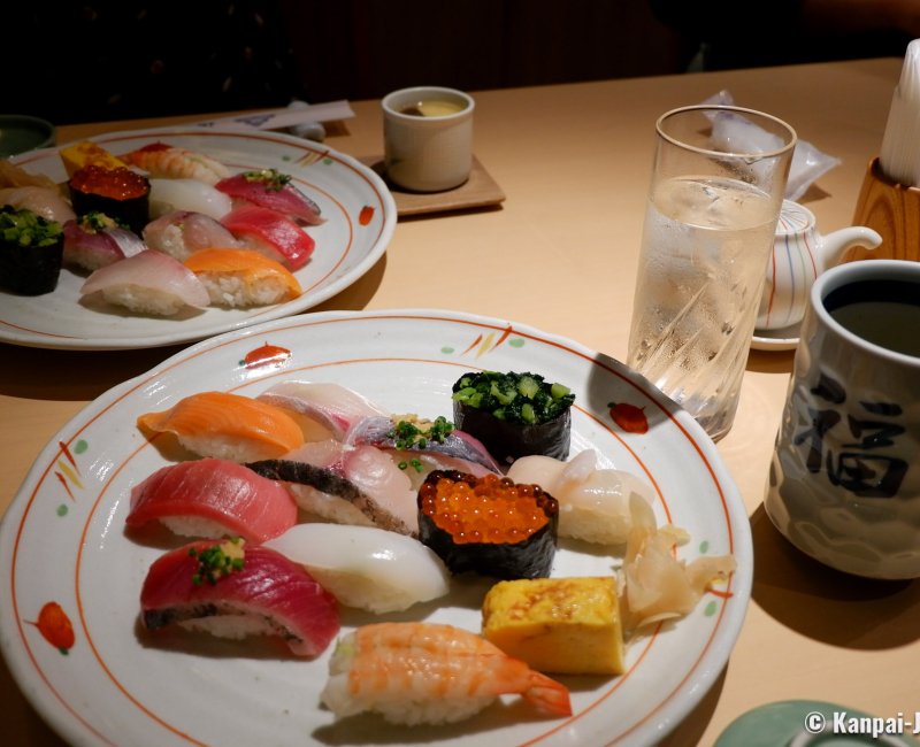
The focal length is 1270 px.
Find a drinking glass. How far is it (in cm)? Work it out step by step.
Pixel: (707, 254)
Edge pixels: (684, 408), (728, 107)
Size in pixels = sqrt((728 - 684)^2 + (408 - 107)^2) = 304 px
Physical size: about 12.4 cm
Depth = focal length * physical size / size in pixels = 1270 * 12.4 / 304 = 51.8 cm
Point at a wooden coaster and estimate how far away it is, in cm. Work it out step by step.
Pixel: (447, 198)
Edge pixels: (359, 160), (504, 194)
Size in pixels = sqrt((504 - 359)^2 + (194 - 160)^2) = 149 px
Physical size: about 8.8 cm
Depth = focal length * physical size / size in pixels = 1270 * 8.8 / 149 = 75.0 cm
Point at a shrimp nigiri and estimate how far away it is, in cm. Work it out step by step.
Pixel: (429, 676)
Edge pixels: (330, 669), (567, 690)
Size in pixels = sqrt((567 - 330)^2 + (690 - 669)^2) = 238 px
Physical size: about 7.9 cm
Depth = focal length * physical size / size in pixels = 1270 * 7.9 / 238 = 42.2 cm
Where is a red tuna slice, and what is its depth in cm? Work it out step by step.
Pixel: (239, 595)
Edge pixels: (145, 579), (338, 616)
Size in pixels = sqrt((338 - 145)^2 + (616 - 579)^2) = 197 px
Physical size: about 6.9 cm
Depth = focal length * physical size / size in pixels = 1270 * 6.9 / 197 = 44.5 cm
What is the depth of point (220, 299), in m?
0.628
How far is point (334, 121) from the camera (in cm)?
87.9
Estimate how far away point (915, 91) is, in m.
0.552
